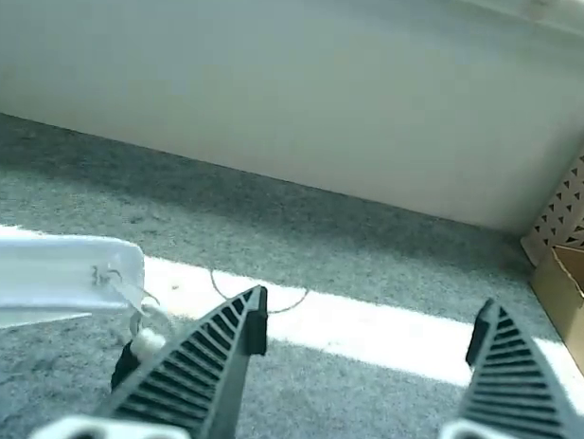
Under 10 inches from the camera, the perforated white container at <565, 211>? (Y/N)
N.
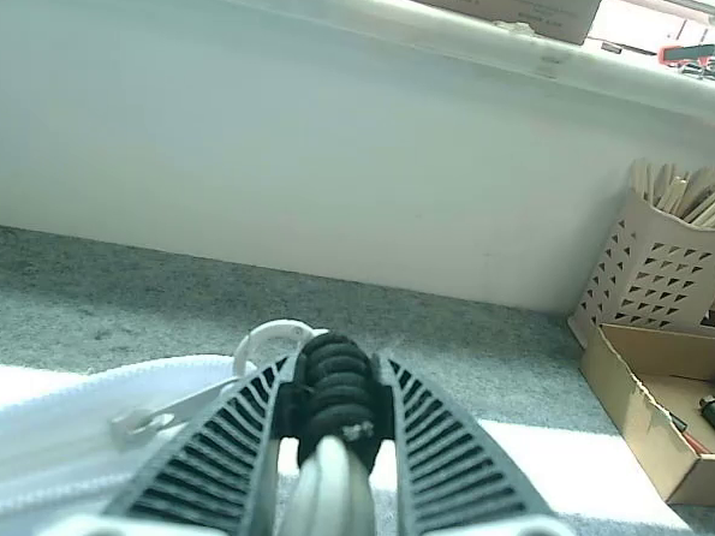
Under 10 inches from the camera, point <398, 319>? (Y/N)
N.
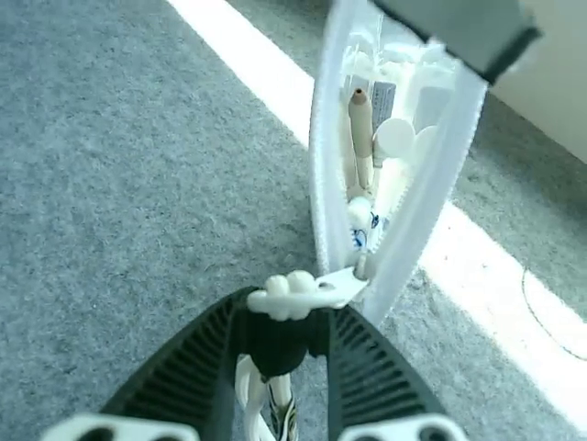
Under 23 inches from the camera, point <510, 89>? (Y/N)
Y.
